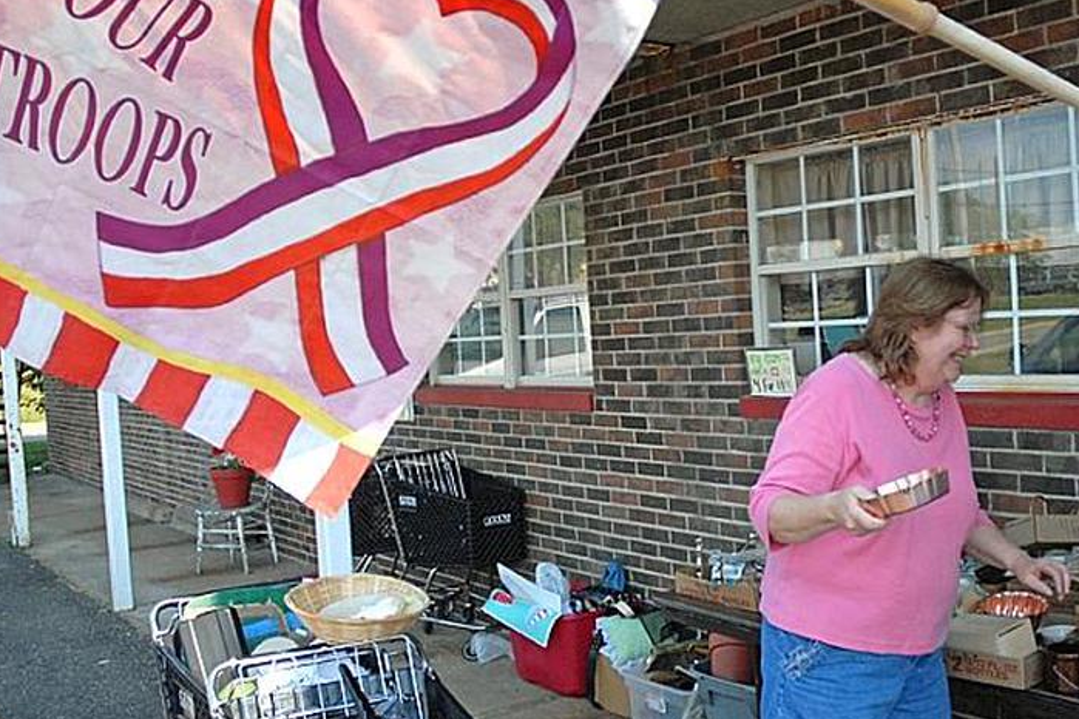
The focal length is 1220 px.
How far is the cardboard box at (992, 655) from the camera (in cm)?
345.5
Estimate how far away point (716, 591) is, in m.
4.430
